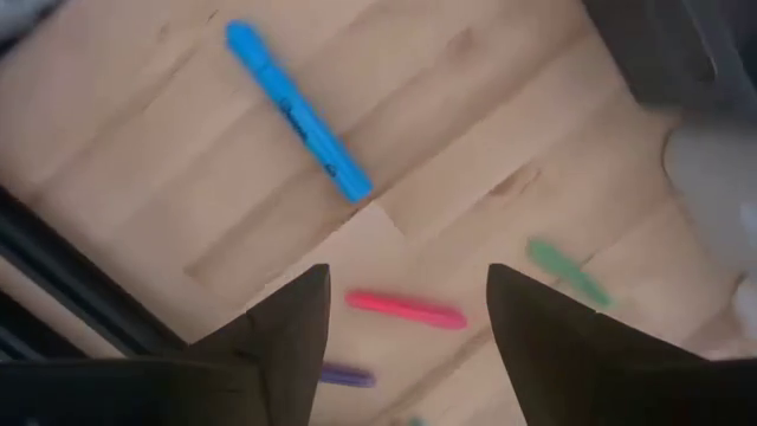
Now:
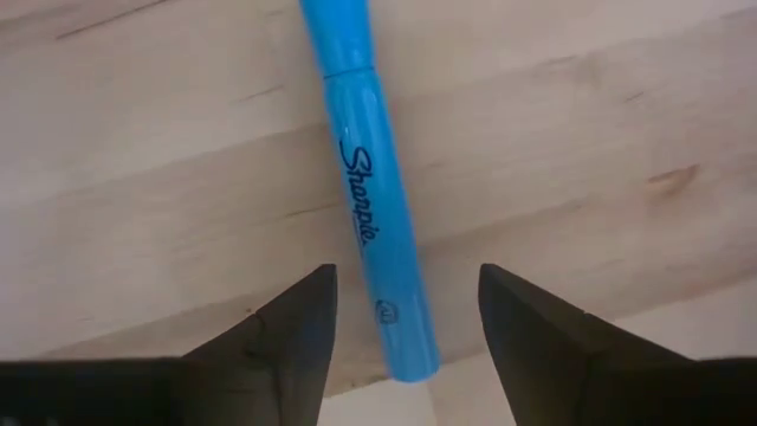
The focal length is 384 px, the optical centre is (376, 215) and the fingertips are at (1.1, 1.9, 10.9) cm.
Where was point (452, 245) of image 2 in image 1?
[357, 129]
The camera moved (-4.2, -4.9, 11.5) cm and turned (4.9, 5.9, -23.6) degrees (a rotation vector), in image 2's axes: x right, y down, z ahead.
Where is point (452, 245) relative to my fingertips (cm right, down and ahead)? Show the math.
Match in image 1: (357, 129)
Lens distortion: small
With the camera's turn undone = (357, 129) rotated by (-4.9, -5.9, 23.6) degrees = (348, 153)
Disparity in x = 348 - 452 = -104 px
Pixels from centre = 348 - 376 = -28 px
Depth = (focal length · move right - pixels from centre · move ahead) / disparity = (384 · (-4.2) - (-28) · 11.5) / (-104) = (-1612.8 - (-322)) / (-104) = -1290.8 / (-104) = 12.4 cm
Right of the camera = (x - centre x) · depth / focal length = (452 - 376) · 12.4 / 384 = 2.5 cm
Down from the camera = (y - centre y) · depth / focal length = (245 - 215) · 12.4 / 384 = 1.0 cm
From the fingertips = (right, down, depth) - fingertips = (2.5, 1.0, 12.4) - (1.1, 1.9, 10.9) = (1.4, -0.9, 1.5) cm
Between the fingers? no
